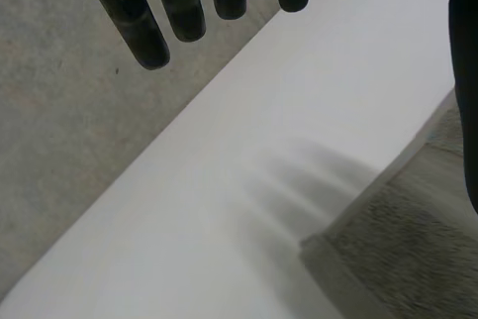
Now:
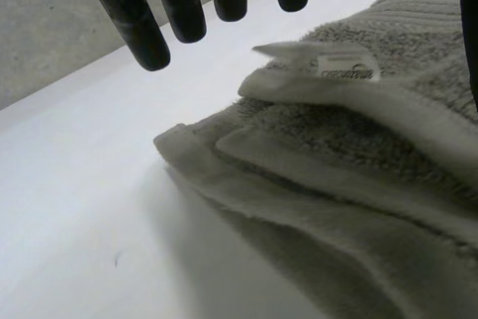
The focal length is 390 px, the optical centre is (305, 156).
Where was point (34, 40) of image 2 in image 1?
[182, 47]
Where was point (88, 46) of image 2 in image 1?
[227, 41]
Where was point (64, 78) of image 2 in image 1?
[217, 78]
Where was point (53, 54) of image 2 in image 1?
[200, 58]
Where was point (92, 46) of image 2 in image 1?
[230, 40]
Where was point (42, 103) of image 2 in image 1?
[216, 106]
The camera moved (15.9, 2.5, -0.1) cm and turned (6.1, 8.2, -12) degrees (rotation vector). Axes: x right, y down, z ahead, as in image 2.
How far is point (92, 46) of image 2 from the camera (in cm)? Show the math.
Match in image 1: (230, 40)
Lens distortion: small
Corrected for the turn = (230, 40) rotated by (-6.1, -8.2, 12) degrees = (196, 62)
Shift in x = 196 - 92 = 104 px
Pixels from centre = 196 - 305 = -109 px
Depth = (focal length * move right - pixels from centre * move ahead) / shift = (390 * 15.9 - (-109) * (-0.1)) / 104 = (6201 - 10.9) / 104 = 6190.1 / 104 = 59.5 cm
